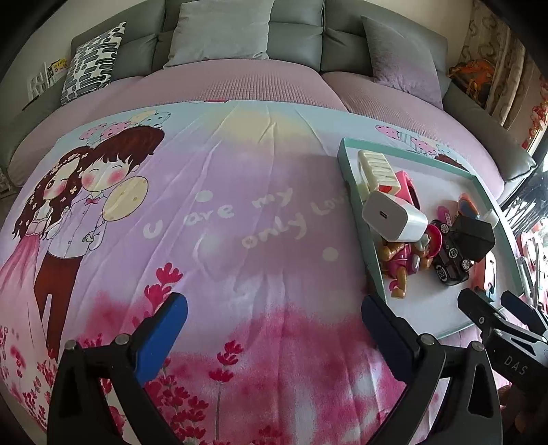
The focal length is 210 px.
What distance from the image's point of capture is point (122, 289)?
139 millimetres

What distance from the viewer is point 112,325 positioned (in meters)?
0.122

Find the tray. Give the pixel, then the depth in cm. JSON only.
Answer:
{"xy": [373, 270], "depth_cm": 15.0}

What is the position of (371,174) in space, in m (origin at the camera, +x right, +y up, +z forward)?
(0.088, 0.055, 0.168)

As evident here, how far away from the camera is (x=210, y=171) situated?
8.53 inches

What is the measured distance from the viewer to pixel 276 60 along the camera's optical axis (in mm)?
608

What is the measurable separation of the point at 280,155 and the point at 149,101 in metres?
0.388

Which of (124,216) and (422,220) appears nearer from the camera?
(422,220)

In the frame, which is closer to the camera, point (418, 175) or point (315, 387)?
point (315, 387)

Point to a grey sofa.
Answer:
(294, 30)

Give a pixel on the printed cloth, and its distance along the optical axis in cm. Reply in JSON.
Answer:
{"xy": [205, 219], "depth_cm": 18.6}

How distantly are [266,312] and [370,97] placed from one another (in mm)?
609

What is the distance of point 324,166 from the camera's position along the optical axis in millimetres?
236

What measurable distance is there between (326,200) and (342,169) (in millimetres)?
53

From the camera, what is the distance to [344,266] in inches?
6.70

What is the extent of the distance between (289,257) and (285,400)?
112 mm

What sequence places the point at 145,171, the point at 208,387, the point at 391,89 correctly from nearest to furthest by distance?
1. the point at 208,387
2. the point at 145,171
3. the point at 391,89

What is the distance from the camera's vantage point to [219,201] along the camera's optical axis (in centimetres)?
19.8

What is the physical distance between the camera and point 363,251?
175 millimetres

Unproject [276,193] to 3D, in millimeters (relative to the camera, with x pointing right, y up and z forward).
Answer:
(4, 42, 208)
